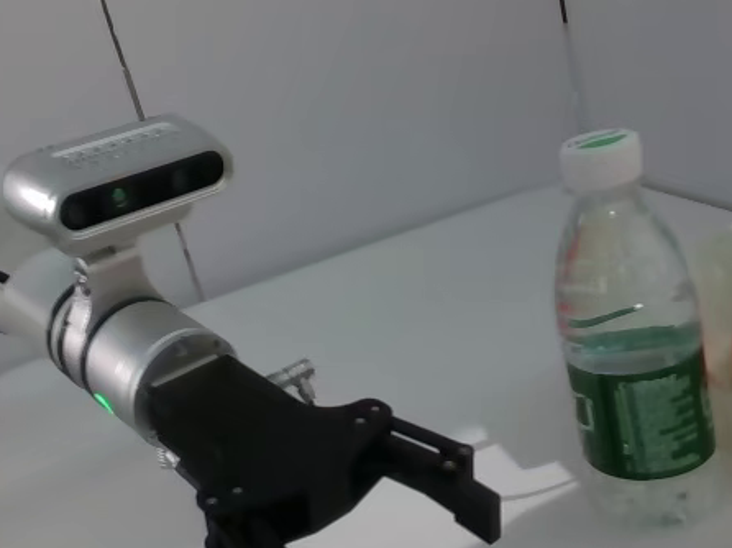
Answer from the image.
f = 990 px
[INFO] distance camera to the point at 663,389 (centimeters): 42.9
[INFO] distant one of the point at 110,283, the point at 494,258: point at 494,258
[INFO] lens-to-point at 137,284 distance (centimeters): 41.7
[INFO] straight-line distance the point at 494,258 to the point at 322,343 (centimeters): 17.8
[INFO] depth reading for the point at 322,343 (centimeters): 74.6
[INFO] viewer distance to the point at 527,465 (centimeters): 53.2
